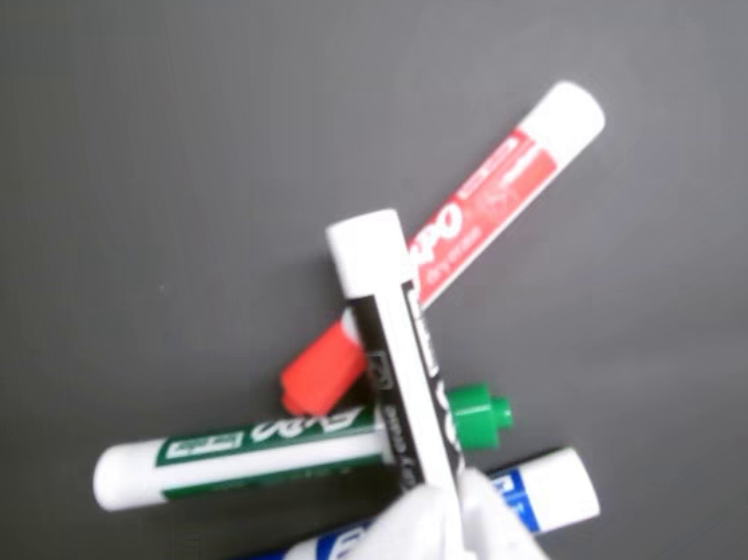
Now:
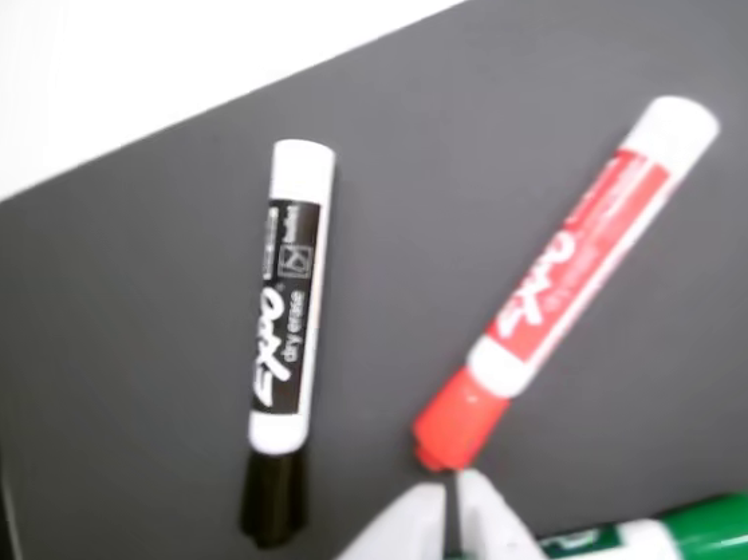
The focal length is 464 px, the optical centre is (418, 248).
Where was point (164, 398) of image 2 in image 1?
out of view
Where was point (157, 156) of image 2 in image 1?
out of view
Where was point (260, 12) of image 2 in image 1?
out of view
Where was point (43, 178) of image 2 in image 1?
out of view
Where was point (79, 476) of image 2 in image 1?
out of view
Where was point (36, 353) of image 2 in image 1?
out of view
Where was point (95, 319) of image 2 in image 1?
out of view
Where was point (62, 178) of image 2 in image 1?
out of view
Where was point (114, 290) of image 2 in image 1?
out of view
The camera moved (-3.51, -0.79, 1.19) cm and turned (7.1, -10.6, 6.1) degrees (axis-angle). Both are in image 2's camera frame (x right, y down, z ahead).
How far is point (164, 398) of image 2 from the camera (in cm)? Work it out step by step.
Match in image 1: out of view, so can't triangulate
Depth ≈ 16.9 cm
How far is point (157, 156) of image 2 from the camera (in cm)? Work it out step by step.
Match in image 1: out of view, so can't triangulate
Depth ≈ 17.7 cm
